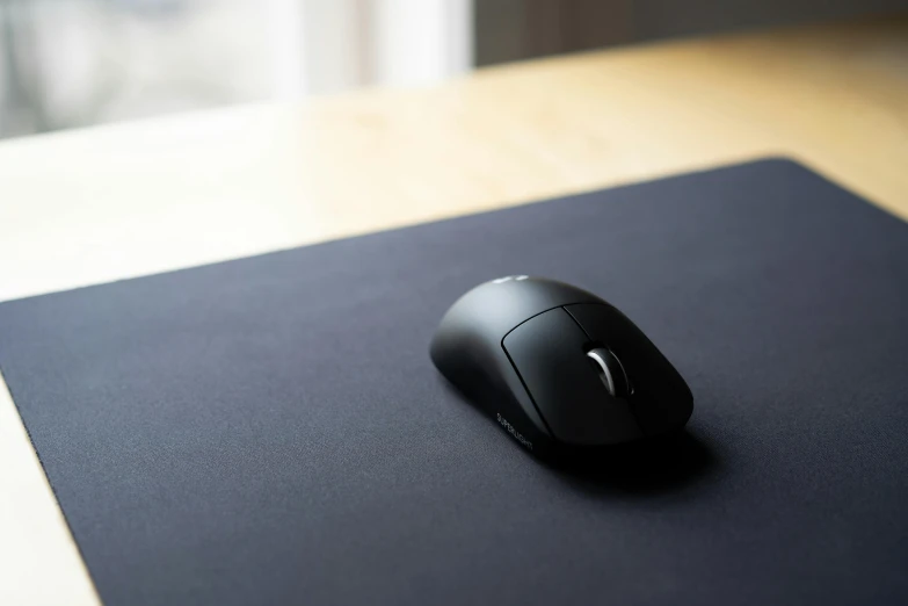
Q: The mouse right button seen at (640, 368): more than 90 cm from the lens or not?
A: no
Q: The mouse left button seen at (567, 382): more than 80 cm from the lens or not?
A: no
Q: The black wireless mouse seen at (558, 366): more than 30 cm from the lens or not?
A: yes
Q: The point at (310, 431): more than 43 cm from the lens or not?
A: yes
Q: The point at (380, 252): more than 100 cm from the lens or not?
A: no
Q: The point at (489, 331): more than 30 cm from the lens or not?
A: yes
